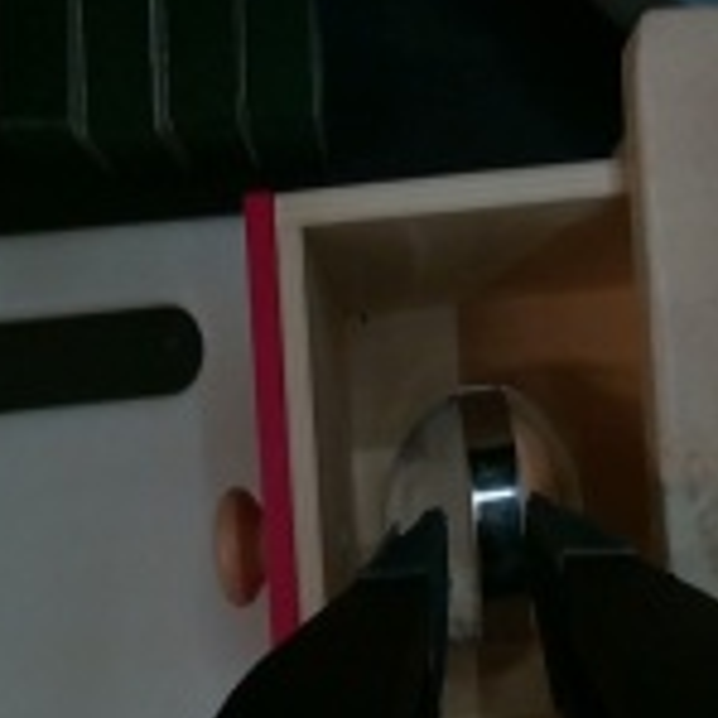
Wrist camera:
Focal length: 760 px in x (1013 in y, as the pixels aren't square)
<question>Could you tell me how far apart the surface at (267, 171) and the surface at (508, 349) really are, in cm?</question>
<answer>9.7 cm</answer>
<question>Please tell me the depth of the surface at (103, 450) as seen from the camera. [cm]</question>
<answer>26.8 cm</answer>
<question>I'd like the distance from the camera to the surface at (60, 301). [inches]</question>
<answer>10.8 in</answer>
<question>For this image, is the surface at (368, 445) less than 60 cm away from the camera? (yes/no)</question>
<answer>Yes</answer>
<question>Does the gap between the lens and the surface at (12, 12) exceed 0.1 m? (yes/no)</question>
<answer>Yes</answer>
